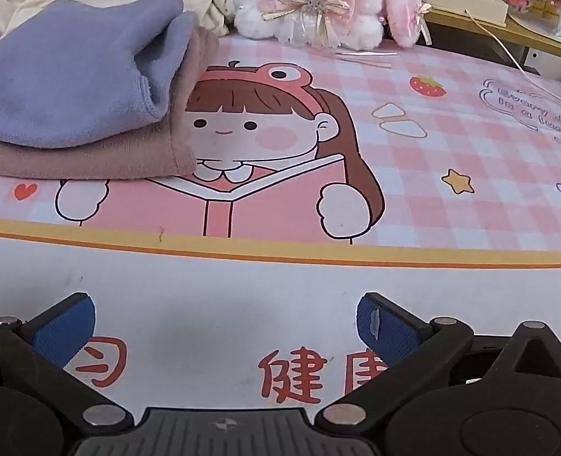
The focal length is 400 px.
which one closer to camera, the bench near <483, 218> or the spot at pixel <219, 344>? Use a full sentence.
Of the bench near <483, 218> and the spot at pixel <219, 344>, the lower depth value goes to the spot at pixel <219, 344>.
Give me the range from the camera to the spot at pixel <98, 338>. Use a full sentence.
Relative to the camera, the spot at pixel <98, 338> sits at a depth of 17.0 cm.
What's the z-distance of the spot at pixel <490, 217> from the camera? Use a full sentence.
The camera sees the spot at pixel <490, 217> at a depth of 24.8 cm.
